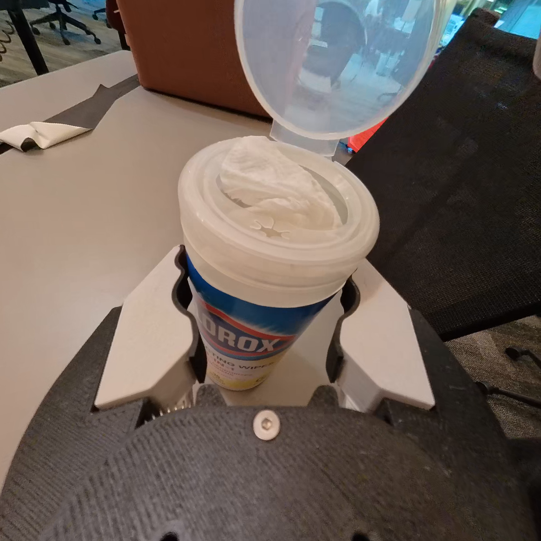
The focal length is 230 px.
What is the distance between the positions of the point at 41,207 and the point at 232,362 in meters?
0.380

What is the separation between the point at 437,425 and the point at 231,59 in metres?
0.742

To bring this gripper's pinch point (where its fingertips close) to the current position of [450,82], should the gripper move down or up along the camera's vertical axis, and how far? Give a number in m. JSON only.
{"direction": "up", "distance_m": 0.256}

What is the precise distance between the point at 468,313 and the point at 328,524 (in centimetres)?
23.1

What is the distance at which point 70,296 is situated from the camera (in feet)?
0.840

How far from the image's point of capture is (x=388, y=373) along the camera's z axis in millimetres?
65

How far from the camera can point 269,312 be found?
0.094m

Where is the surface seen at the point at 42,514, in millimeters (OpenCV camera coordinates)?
(-42, 44, 41)

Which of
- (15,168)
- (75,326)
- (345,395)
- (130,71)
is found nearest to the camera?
(345,395)

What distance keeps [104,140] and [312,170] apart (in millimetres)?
531

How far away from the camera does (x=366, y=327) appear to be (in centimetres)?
7.9

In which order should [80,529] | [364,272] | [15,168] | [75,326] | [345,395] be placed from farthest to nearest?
[15,168] → [75,326] → [364,272] → [345,395] → [80,529]

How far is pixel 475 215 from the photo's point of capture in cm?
23.0

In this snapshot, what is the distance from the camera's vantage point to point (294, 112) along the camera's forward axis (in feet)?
0.310

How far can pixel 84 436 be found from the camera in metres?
0.052

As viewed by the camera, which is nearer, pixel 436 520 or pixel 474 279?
pixel 436 520

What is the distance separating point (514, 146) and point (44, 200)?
0.579 metres

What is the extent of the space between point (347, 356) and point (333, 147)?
0.098 meters

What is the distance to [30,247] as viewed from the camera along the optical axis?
28.3 centimetres

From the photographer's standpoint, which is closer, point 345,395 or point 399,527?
point 399,527

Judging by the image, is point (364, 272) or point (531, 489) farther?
point (531, 489)

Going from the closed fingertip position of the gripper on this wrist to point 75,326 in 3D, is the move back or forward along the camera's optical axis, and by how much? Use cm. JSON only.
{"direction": "forward", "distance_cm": 8.6}

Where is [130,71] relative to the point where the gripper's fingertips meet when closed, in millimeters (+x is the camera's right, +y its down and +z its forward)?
(-426, -593, 540)

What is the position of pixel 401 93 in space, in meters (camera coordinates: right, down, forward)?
(0.047, -0.064, 0.082)

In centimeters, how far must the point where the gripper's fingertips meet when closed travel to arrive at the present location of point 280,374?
16.1

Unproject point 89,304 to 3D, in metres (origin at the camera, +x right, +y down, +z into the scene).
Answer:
(-0.204, 0.038, 0.256)

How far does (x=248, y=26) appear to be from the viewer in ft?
0.252
